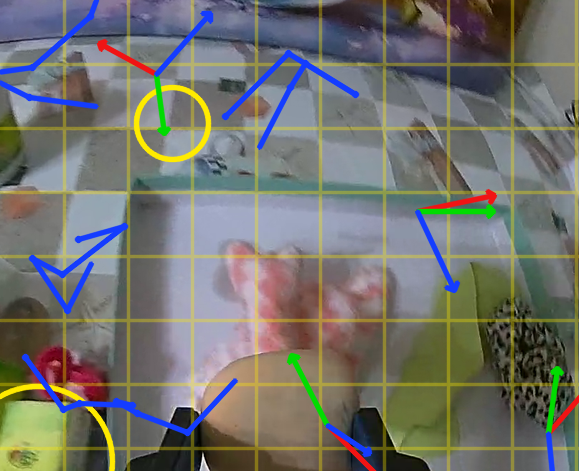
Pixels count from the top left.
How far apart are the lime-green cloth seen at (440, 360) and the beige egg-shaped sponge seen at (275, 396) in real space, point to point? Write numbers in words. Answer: Eighteen centimetres.
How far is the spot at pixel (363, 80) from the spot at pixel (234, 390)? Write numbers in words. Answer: Thirty-nine centimetres.
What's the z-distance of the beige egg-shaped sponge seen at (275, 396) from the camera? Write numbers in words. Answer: Eleven centimetres.
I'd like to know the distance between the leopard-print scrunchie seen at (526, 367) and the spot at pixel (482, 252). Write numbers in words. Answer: Eleven centimetres.
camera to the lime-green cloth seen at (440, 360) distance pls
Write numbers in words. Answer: Twenty-five centimetres.
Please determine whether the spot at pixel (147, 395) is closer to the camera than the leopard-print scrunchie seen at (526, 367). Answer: Yes.
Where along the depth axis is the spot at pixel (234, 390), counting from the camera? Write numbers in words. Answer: Eleven centimetres.
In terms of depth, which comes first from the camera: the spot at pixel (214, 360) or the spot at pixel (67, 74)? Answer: The spot at pixel (214, 360).
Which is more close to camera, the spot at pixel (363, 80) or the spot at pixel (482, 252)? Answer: The spot at pixel (482, 252).
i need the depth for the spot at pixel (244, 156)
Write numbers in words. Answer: Thirty-three centimetres.
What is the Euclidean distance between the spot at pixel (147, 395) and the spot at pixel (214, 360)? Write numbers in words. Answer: Five centimetres.
